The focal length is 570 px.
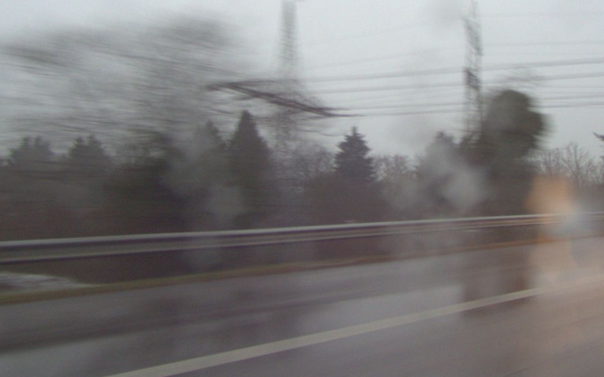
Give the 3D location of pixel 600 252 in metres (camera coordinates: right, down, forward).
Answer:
(7.05, 1.45, 13.23)

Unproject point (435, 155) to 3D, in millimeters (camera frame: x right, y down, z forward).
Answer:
(17950, -4273, 75693)

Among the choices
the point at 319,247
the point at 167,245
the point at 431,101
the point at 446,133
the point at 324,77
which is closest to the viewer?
the point at 167,245

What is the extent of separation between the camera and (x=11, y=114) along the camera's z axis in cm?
1324

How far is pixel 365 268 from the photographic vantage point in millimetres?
10819

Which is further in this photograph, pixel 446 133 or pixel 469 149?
pixel 446 133

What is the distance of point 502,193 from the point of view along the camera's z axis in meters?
21.2

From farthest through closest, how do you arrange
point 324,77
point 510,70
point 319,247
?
1. point 324,77
2. point 510,70
3. point 319,247

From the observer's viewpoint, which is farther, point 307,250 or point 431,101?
point 431,101

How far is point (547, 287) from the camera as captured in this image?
8589mm

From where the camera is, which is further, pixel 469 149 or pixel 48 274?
pixel 469 149

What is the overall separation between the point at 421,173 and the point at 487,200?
5633cm

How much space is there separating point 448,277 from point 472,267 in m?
1.36

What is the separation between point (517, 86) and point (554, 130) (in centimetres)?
225

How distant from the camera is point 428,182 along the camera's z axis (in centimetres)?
7569

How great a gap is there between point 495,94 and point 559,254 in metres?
10.5

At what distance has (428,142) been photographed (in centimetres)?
7737

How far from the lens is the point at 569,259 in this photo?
11.8 meters

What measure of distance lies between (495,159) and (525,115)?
194 cm

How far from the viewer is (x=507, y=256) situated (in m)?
12.4

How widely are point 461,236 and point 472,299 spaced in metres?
3.48

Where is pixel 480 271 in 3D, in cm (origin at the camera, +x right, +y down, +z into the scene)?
(327, 144, 1031)

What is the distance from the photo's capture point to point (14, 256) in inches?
317
